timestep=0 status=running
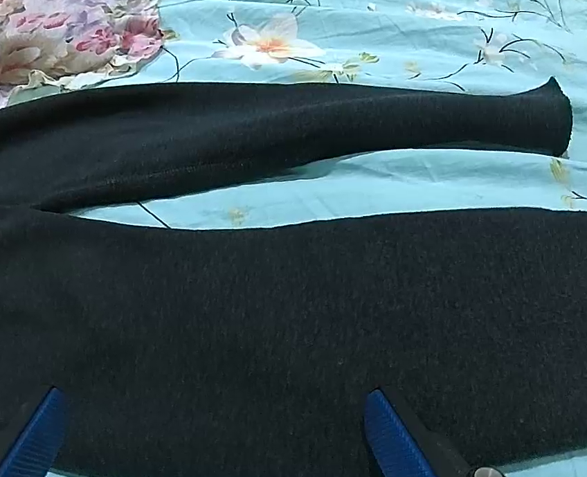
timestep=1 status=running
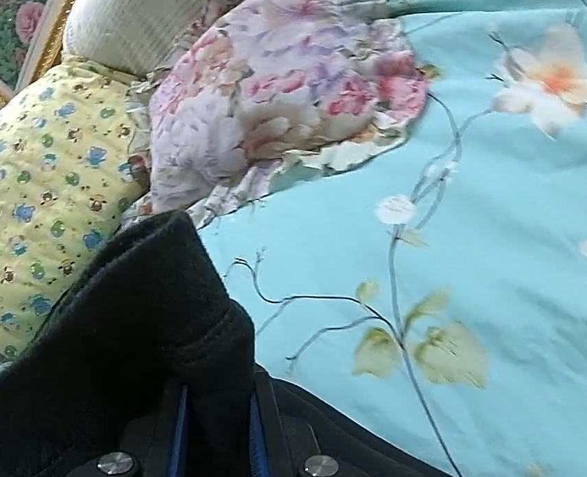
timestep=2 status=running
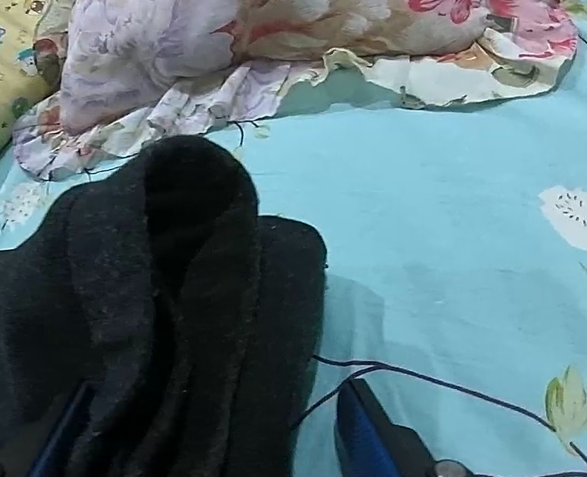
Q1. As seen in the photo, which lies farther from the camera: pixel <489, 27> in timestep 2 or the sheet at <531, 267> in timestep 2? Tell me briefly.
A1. pixel <489, 27> in timestep 2

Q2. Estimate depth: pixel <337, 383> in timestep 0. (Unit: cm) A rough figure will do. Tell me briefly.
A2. Depth: 14 centimetres.

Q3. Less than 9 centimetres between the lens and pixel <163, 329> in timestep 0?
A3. nope

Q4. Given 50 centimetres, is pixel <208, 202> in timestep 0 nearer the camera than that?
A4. yep

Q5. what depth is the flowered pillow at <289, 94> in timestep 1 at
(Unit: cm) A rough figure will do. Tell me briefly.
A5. The flowered pillow at <289, 94> in timestep 1 sits about 43 centimetres away.

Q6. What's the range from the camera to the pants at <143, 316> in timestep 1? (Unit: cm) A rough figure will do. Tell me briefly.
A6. It's roughly 11 centimetres from the lens.

